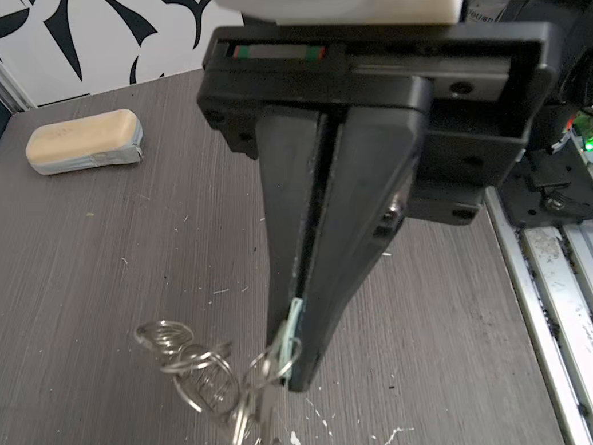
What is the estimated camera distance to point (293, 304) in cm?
11.4

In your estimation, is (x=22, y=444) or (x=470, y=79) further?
(x=22, y=444)

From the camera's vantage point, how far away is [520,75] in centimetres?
12.0

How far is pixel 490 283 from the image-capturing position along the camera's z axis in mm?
373

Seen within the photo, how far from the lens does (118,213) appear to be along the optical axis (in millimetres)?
481

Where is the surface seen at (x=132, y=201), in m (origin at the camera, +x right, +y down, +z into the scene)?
(-0.222, -0.028, 0.489)

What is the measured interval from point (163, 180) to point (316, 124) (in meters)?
0.43

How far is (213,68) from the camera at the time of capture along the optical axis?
12.8cm

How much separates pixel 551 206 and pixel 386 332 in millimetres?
180

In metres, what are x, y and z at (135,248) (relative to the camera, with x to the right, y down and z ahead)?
(-0.199, 0.030, 0.446)

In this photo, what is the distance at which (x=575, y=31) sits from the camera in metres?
0.32

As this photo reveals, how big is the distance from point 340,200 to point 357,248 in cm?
1.4

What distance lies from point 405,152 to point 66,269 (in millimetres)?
469

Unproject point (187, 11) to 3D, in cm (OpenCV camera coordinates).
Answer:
(-18.0, -31.6, 62.1)

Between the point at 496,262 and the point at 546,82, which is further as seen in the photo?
the point at 496,262

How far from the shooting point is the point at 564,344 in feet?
1.12

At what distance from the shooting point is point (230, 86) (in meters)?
0.12

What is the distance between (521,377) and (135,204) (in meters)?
0.44

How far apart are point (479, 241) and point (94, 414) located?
403 millimetres

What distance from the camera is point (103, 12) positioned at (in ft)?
1.98

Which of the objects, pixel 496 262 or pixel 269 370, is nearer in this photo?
pixel 269 370
